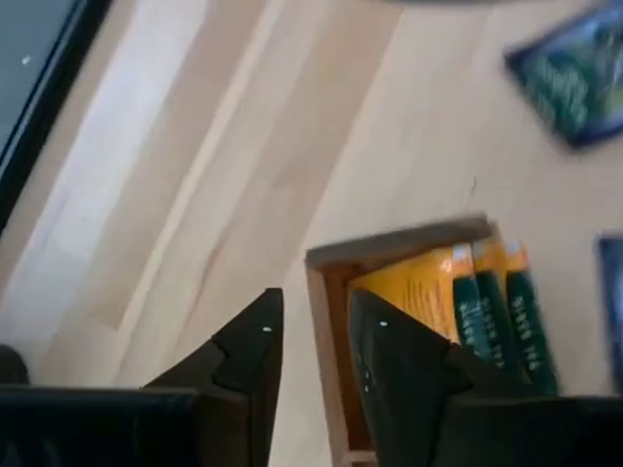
With respect to the gripper, is the box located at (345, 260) located on the left or on the right? -> right
At what distance from the camera does the box appear? -> 16.7 cm
